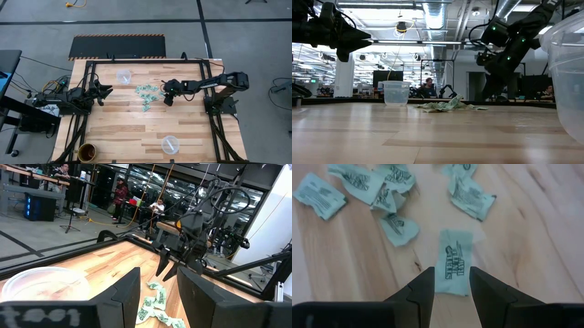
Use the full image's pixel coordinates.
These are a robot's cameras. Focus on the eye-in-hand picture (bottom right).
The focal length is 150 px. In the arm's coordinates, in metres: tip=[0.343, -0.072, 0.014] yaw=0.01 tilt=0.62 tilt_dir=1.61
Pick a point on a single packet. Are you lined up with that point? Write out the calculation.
Single packet: at (454, 262)
Spot straight below the gripper: (450, 274)
Offset right in the picture ≈ 0.004 m
Offset up in the picture ≈ 0.012 m
Picture right, in the arm's axes = (cos(yaw), sin(yaw)) = (cos(0.01), sin(0.01)) = (1.000, 0.010)
Picture up, in the arm's axes = (-sin(yaw), cos(yaw)) = (-0.010, 1.000)
Move = offset right × picture right + offset up × picture up = 0.004 × (1.000, 0.010) + 0.012 × (-0.010, 1.000) = (0.004, 0.012) m
Goal = tip + move = (0.343, -0.072) + (0.004, 0.012) = (0.347, -0.060) m
Distance to move = √(0.004² + 0.012²) = 0.013 m
Lined up (within 0.02 m)? 0.013 < 0.02, so yes
